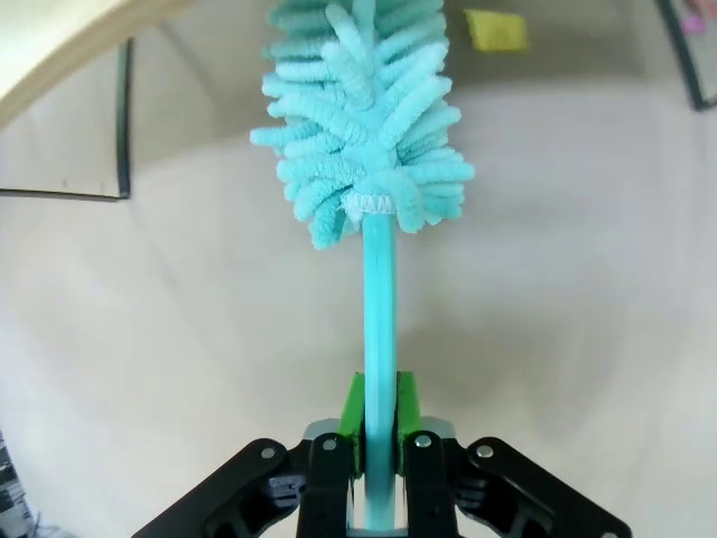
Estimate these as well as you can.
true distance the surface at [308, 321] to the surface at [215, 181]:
11.3 centimetres.
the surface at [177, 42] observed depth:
26.6 centimetres.
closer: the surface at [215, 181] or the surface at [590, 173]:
The surface at [590, 173].
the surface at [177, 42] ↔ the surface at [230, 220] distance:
16.0 centimetres.
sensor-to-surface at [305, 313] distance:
24.5 centimetres.
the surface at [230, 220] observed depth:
25.9 centimetres.
